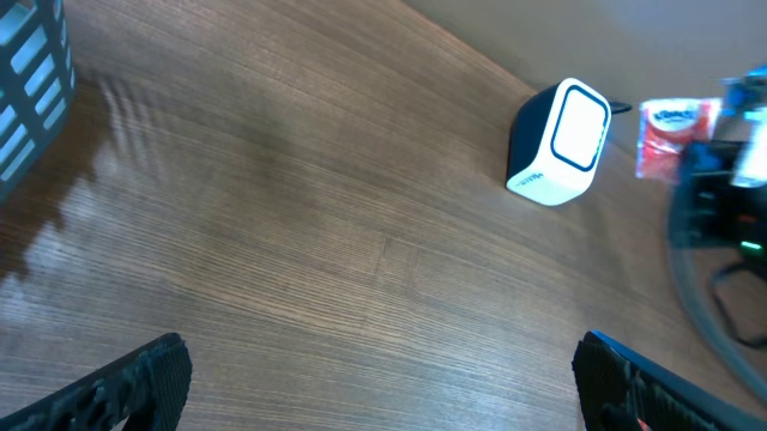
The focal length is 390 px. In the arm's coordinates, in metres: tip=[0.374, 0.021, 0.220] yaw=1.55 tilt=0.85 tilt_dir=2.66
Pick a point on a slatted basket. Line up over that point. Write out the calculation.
Slatted basket: at (30, 84)
Going straight down, the gripper lands at: (244, 335)
Gap right in the picture ~ -0.130 m
Gap up in the picture ~ 0.122 m
Picture right, in the arm's axes = (cos(yaw), sin(yaw)) = (cos(1.55), sin(1.55)) = (0.021, 1.000)
Picture up, in the arm's axes = (-sin(yaw), cos(yaw)) = (-1.000, 0.021)
Move = gap right * picture right + gap up * picture up = -0.130 * (0.021, 1.000) + 0.122 * (-1.000, 0.021) = (-0.125, -0.127) m
New position = tip + move = (0.374, 0.021) + (-0.125, -0.127) = (0.249, -0.106) m
Distance to move = sqrt((-0.125)**2 + (-0.127)**2) = 0.178 m
Lined up before the move (within 0.02 m)? 0.178 >= 0.02, so no
